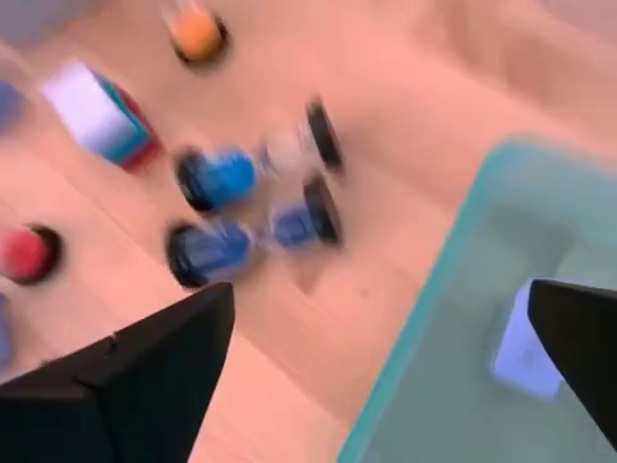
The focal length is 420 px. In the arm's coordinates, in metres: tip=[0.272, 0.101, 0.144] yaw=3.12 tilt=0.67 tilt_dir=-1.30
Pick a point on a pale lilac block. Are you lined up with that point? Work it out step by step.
Pale lilac block: at (523, 347)
Where the gripper would land if lowered vertically: (421, 328)
Offset right in the image ~ 0.047 m
Offset up in the image ~ -0.012 m
Image right, in the arm's axes = (cos(yaw), sin(yaw)) = (cos(3.12), sin(3.12)) = (-1.000, 0.022)
Image up, in the arm's axes = (-sin(yaw), cos(yaw)) = (-0.022, -1.000)
Move = offset right * image right + offset up * image up = 0.047 * (-1.000, 0.022) + (-0.012) * (-0.022, -1.000) = (-0.047, 0.013) m
New position = tip + move = (0.272, 0.101) + (-0.047, 0.013) = (0.225, 0.114) m
Distance to move = sqrt((-0.047)**2 + 0.013**2) = 0.049 m
Lined up (within 0.02 m)? 0.049 >= 0.02, so no
